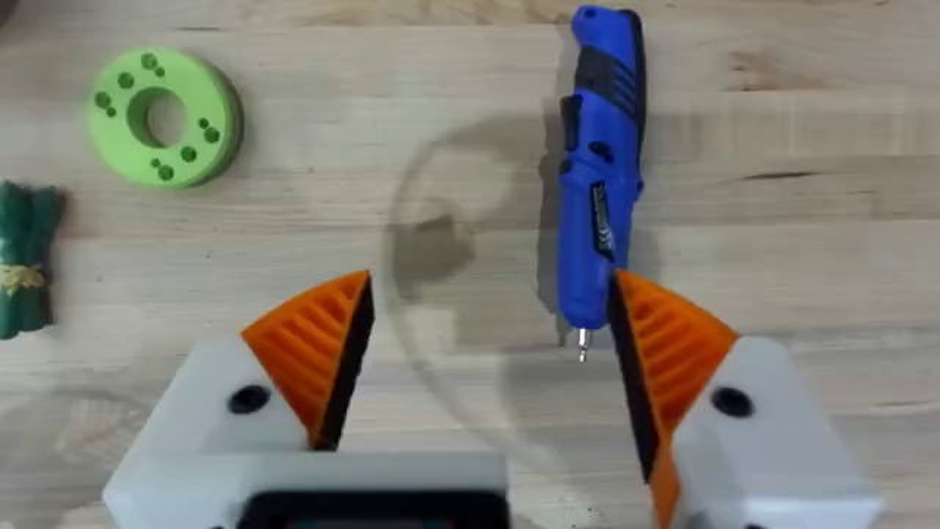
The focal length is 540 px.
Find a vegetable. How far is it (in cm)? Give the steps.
Pixel: (27, 257)
Edges: (33, 187), (33, 329)
Apparent size = 329 - 187 = 142 px
Actual size ≈ 9.4 cm
Depth = focal length · actual size / apparent size = 540 · 9.4 / 142 = 35.7 cm
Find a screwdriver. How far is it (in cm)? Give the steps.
Pixel: (602, 175)
Edges: (558, 180), (642, 183)
Apparent size = √((642 - 558)² + (183 - 180)²) = 84 px
Actual size ≈ 5.3 cm
Depth = focal length · actual size / apparent size = 540 · 5.3 / 84 = 34.1 cm
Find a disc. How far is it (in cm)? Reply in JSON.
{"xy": [163, 116], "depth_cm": 35.5}
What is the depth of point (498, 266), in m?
0.38
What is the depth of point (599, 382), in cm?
39.1
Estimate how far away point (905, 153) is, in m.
0.38
